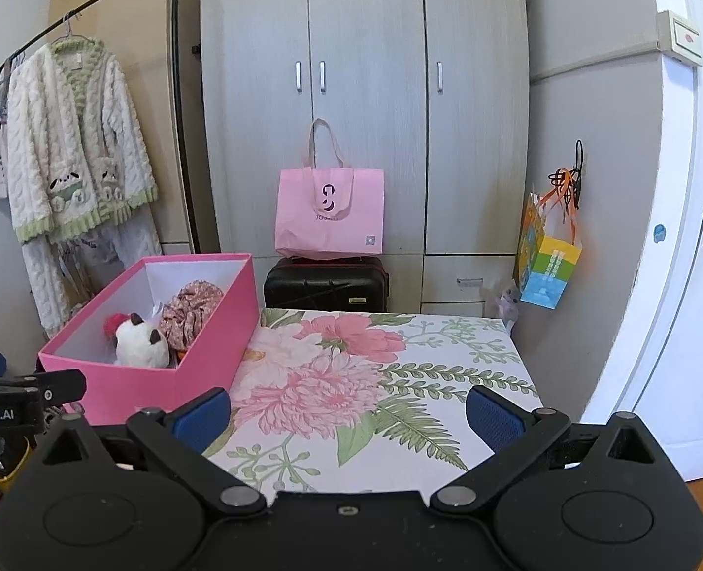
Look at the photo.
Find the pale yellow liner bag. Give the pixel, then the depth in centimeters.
not in frame

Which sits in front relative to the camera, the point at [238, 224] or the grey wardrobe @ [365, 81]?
the grey wardrobe @ [365, 81]

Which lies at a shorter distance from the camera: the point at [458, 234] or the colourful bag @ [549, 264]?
the colourful bag @ [549, 264]

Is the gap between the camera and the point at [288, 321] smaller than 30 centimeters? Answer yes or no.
no

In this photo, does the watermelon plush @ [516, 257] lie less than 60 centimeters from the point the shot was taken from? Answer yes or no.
no watermelon plush in this image

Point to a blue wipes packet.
not in frame

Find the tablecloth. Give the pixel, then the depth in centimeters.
[390, 376], 44.3 centimeters

